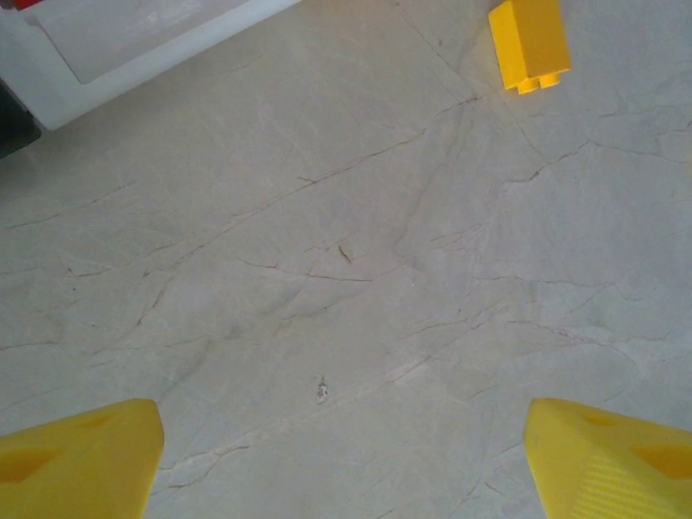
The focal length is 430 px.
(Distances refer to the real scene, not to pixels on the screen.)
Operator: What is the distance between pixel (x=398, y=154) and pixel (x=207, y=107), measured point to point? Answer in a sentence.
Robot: I get 8.6 cm.
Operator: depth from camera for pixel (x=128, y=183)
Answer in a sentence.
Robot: The camera is 15.6 cm from pixel (x=128, y=183).
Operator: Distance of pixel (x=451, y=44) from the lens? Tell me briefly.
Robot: Roughly 20.4 cm from the viewpoint.
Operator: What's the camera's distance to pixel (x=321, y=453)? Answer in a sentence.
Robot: That's 18.9 cm.
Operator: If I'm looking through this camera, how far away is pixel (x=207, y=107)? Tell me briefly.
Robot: 16.5 cm or so.
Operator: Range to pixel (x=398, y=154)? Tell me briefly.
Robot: Around 19.6 cm.
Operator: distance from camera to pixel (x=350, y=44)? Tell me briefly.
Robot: Roughly 18.5 cm from the viewpoint.
